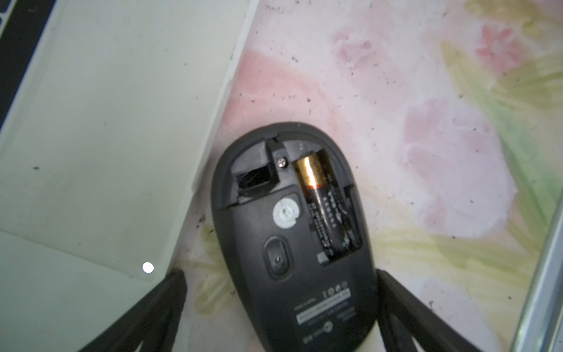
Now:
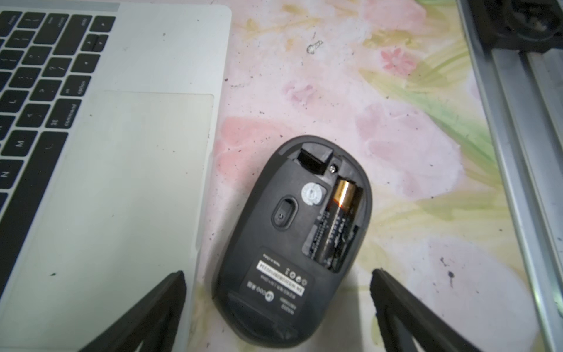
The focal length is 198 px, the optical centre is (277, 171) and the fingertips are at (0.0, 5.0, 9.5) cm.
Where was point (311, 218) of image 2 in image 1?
[304, 231]
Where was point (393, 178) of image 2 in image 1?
[420, 200]
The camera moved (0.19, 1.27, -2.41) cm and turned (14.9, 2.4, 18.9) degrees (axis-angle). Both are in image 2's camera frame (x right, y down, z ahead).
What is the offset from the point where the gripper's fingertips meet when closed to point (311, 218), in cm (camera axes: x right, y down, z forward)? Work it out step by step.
In image 1: (304, 231)
Lens distortion: small
Corrected for the turn = (304, 231) rotated by (-14.9, -2.4, -18.9) degrees = (327, 279)
Parallax in y = 279 - 218 = 61 px
Pixels from centre = 279 - 171 = 108 px
Depth = (focal length · move down - pixels from centre · move ahead) / parallax = (198 · 1.27 - 108 · (-2.41)) / 61 = (251.46 - (-260.28)) / 61 = 511.74 / 61 = 8.4 cm
Right of the camera = (x - centre x) · depth / focal length = (311 - 277) · 8.4 / 198 = 1.4 cm
Down from the camera = (y - centre y) · depth / focal length = (218 - 171) · 8.4 / 198 = 2.0 cm
From the fingertips = (right, down, depth) - fingertips = (1.4, 2.0, 8.4) - (0.0, 5.0, 9.5) = (1.4, -3.0, -1.1) cm
Would the fingertips close on that exact spot? no
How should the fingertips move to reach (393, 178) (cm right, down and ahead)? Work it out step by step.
In image 1: (420, 200)
Lens distortion: small
Corrected for the turn = (420, 200) rotated by (-14.9, -2.4, -18.9) degrees = (423, 204)
Parallax in x = 423 - 393 = 30 px
Pixels from centre = 423 - 277 = 146 px
Depth = (focal length · move right - pixels from centre · move ahead) / parallax = (198 · 0.19 - 146 · (-2.41)) / 30 = (37.62 - (-351.86)) / 30 = 389.48 / 30 = 13.0 cm
Right of the camera = (x - centre x) · depth / focal length = (393 - 277) · 13.0 / 198 = 7.6 cm
Down from the camera = (y - centre y) · depth / focal length = (178 - 171) · 13.0 / 198 = 0.5 cm
From the fingertips = (right, down, depth) - fingertips = (7.6, 0.5, 13.0) - (0.0, 5.0, 9.5) = (7.6, -4.5, 3.5) cm
Would the fingertips close on that exact spot? no
